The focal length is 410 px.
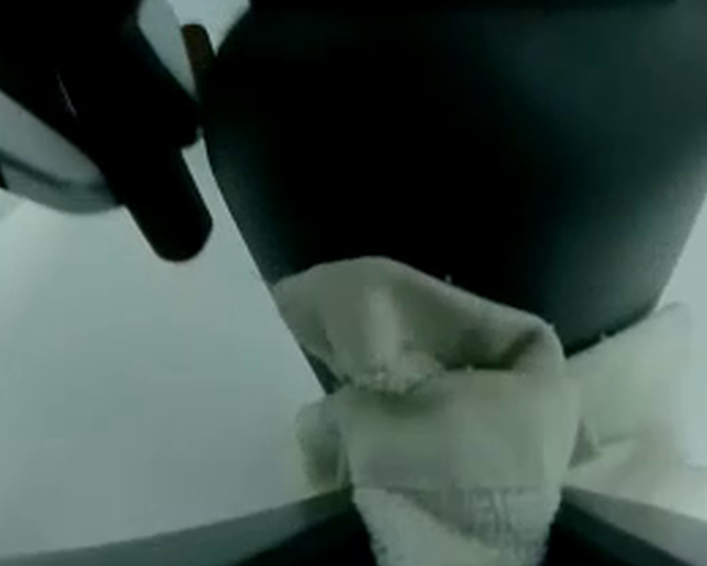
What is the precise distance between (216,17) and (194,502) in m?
0.638

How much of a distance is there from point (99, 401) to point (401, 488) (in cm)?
22.6

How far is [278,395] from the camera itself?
210mm

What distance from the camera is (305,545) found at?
0.222 ft

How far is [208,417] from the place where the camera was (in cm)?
21.1

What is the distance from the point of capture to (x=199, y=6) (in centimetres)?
56.3

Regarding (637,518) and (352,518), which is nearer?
(637,518)

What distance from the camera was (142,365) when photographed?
9.71 inches

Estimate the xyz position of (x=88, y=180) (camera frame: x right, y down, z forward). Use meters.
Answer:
(-0.078, -0.029, 0.114)

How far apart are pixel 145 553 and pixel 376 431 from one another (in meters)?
0.050

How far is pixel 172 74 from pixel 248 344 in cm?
15.2

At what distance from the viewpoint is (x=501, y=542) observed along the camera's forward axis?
69 millimetres

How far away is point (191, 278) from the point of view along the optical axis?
0.297 m

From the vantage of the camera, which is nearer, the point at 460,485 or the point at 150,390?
the point at 460,485

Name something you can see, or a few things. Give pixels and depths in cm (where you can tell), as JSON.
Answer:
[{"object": "pale cloth", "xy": [436, 502], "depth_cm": 7.6}, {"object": "kettle", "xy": [471, 55]}]

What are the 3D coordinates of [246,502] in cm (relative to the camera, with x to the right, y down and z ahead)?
(-5.1, 9.6, 17.5)

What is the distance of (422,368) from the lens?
0.090m

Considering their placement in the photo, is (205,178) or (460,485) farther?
(205,178)
